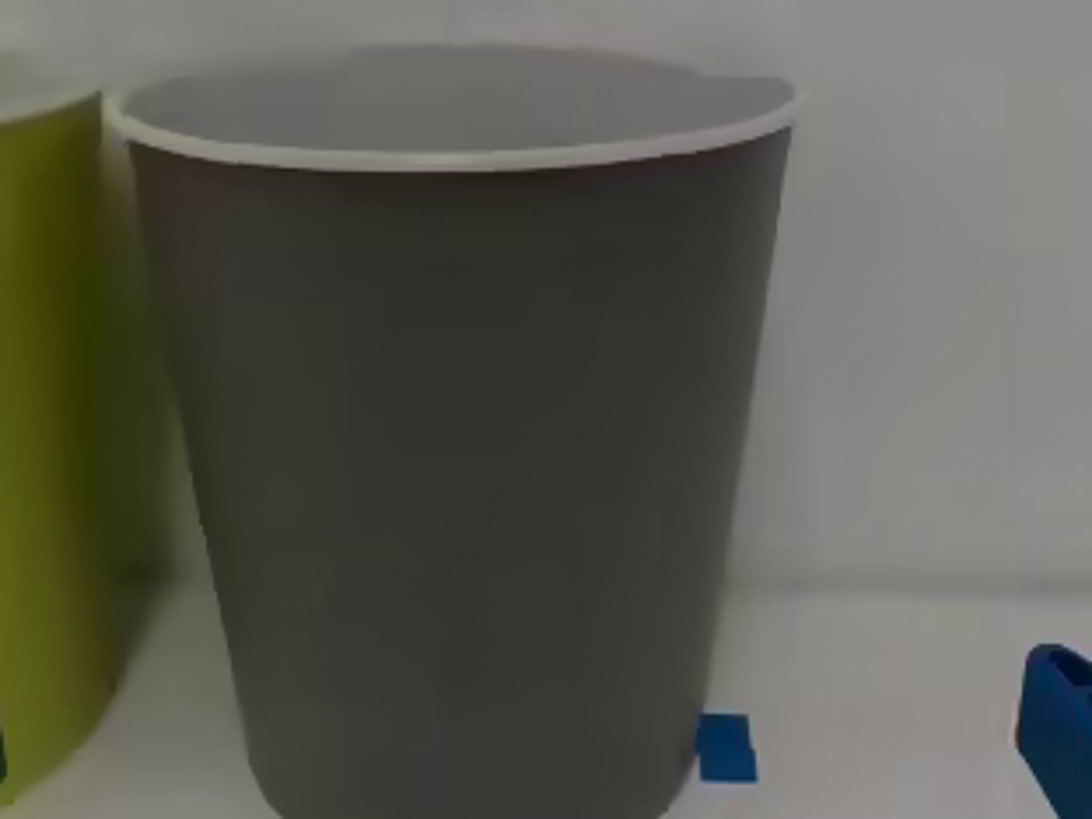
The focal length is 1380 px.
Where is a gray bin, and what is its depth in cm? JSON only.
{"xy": [467, 421], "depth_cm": 35.2}
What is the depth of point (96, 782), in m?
0.46
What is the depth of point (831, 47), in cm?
50.9
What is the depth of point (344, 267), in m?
0.33
